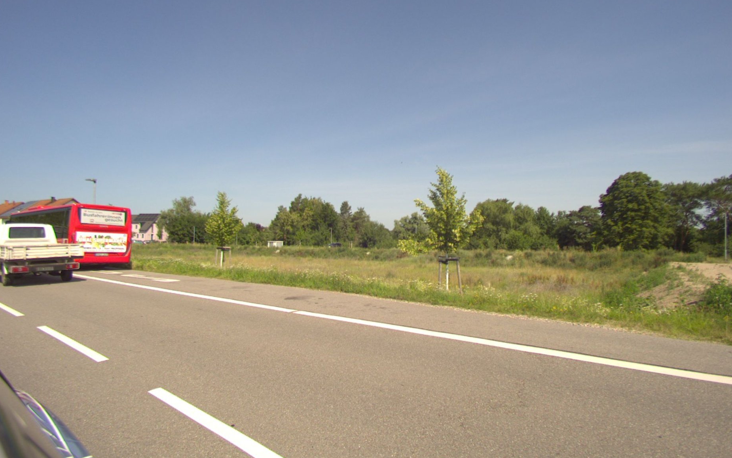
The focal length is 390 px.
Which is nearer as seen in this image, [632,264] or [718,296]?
[718,296]

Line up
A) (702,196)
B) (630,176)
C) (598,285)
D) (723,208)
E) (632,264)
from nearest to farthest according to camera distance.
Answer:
(598,285)
(632,264)
(630,176)
(723,208)
(702,196)

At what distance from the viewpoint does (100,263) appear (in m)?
18.0

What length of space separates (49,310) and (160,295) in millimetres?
2351

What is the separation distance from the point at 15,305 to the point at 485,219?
11665 millimetres

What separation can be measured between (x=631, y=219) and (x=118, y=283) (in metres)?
69.0

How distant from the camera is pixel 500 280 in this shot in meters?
32.5

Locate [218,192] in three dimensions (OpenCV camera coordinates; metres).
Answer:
(-7.54, -1.80, 20.17)

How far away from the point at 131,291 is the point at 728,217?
286 feet

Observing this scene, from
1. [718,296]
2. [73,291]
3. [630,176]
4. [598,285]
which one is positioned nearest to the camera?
[73,291]

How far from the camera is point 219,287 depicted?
1211 cm

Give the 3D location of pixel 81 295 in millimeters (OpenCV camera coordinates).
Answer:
(-7517, 1699, 10443)

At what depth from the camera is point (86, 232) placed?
1764 cm

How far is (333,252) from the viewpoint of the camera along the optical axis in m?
71.1

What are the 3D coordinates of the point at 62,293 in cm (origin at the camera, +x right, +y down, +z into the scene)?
(-832, 171, 1081)

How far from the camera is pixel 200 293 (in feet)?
35.0

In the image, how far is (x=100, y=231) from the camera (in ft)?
59.3

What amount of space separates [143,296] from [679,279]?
26992mm

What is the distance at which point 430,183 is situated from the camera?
1220cm

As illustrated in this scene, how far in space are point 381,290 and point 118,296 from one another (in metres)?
6.80

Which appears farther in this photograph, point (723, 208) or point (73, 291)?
point (723, 208)

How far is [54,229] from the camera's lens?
1371 cm

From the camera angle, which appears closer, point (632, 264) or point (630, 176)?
point (632, 264)
